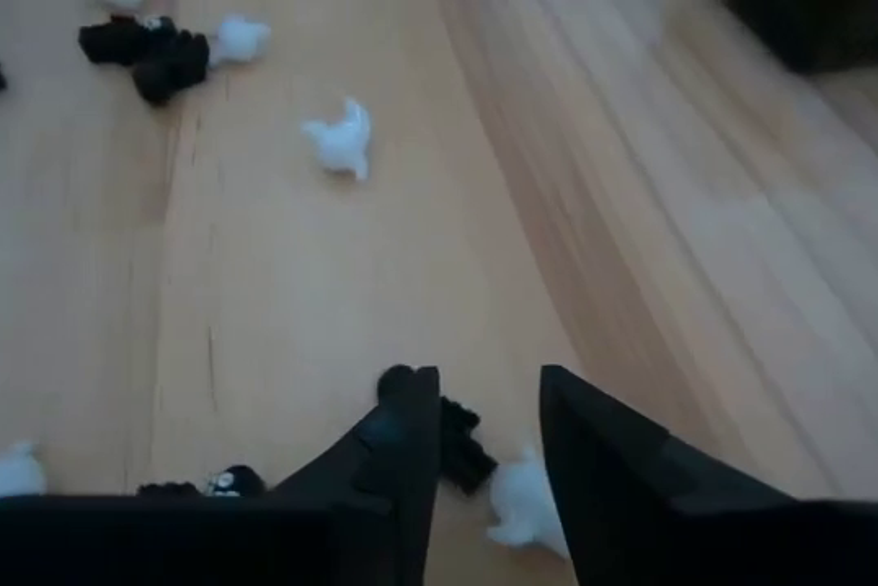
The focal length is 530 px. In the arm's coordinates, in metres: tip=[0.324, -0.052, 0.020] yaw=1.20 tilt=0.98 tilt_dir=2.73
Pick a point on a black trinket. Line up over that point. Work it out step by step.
Black trinket: at (461, 444)
Going straight down, the gripper lands at: (474, 428)
Gap right in the image ≈ -0.003 m
Gap up in the image ≈ -0.003 m
Image right, in the arm's axes = (cos(yaw), sin(yaw)) = (cos(1.20), sin(1.20)) = (0.362, 0.932)
Image up, in the arm's axes = (-sin(yaw), cos(yaw)) = (-0.932, 0.362)
Move = gap right × image right + gap up × image up = -0.003 × (0.362, 0.932) + (-0.003) × (-0.932, 0.362) = (0.002, -0.004) m
New position = tip + move = (0.324, -0.052) + (0.002, -0.004) = (0.326, -0.056) m
Length of the move = √(0.002² + (-0.004)²) = 0.004 m
Lined up to begin with (within 0.02 m)? 0.004 < 0.02, so yes
